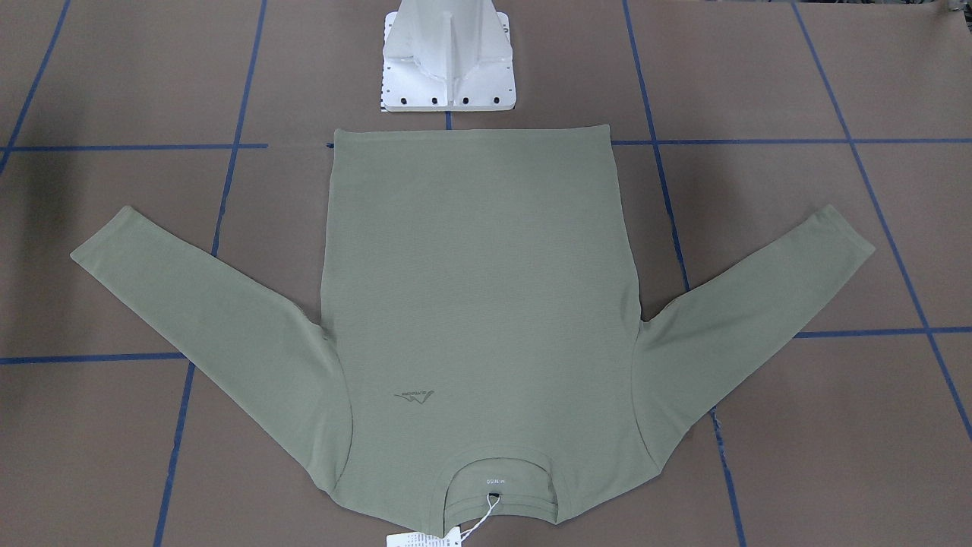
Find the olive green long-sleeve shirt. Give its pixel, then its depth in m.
(481, 305), 0.860 m
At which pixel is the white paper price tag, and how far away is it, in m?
(452, 538), 0.715 m
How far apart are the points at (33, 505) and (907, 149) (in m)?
1.60
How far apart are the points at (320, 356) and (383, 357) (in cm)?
9.7
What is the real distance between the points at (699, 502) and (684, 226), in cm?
46.2
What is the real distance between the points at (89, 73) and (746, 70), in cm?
133.6
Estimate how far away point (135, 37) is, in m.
1.07
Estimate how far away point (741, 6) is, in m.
1.19
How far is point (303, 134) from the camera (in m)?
0.99
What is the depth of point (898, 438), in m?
0.81
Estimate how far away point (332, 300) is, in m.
0.85
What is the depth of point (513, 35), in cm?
111.3
